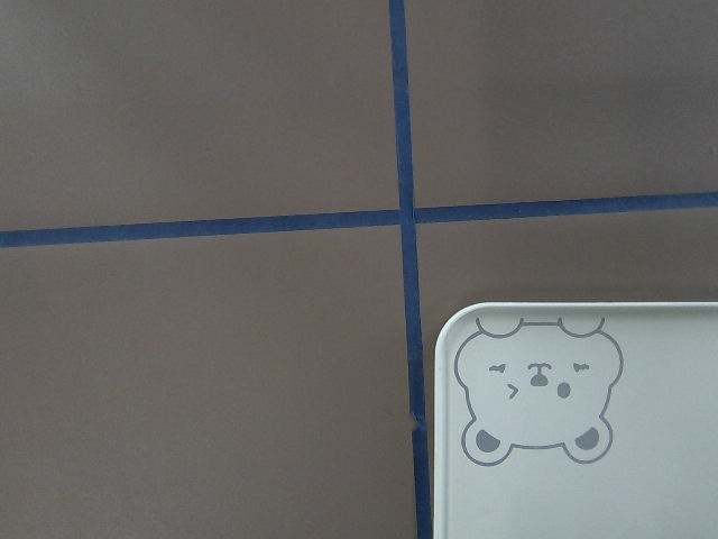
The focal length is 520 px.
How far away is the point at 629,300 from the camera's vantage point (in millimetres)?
348

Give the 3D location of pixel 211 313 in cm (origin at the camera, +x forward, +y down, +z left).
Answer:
(33.8, 2.7, 9.6)

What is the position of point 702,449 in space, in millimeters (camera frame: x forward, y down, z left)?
(353, 120, -233)

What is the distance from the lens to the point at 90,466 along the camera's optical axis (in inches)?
13.35

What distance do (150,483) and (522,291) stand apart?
0.900ft

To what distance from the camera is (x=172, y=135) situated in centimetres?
33.2

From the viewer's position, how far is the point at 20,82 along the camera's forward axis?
0.327 m

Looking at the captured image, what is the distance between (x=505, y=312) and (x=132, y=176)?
0.839ft

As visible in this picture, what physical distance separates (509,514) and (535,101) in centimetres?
27.4

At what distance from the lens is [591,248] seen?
346 mm

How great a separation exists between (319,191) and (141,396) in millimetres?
176

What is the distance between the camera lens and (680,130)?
0.345 m

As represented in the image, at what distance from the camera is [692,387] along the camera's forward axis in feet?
1.151

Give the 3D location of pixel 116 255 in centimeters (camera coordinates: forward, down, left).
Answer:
(33.4, -1.1, 15.6)

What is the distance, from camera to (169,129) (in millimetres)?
332

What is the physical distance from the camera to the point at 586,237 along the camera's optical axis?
0.345 m

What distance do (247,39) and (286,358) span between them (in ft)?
0.675

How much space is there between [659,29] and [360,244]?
0.242 metres
